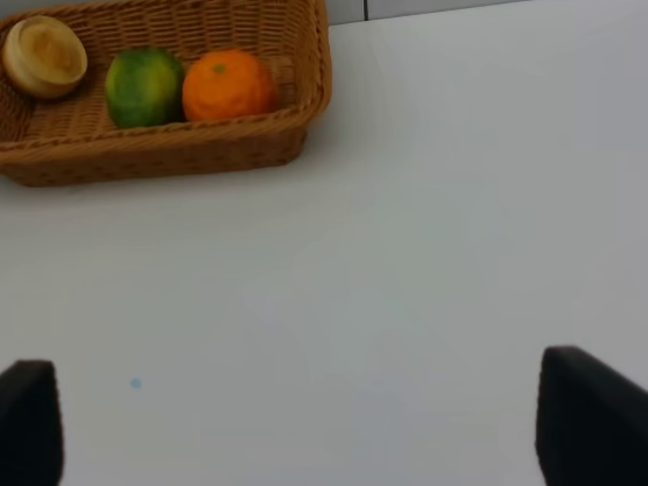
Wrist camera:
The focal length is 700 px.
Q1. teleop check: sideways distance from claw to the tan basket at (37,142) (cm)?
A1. left: 17.4 cm

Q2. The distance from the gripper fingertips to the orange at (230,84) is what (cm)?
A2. 42.5 cm

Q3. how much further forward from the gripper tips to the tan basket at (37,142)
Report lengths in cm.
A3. 39.5 cm

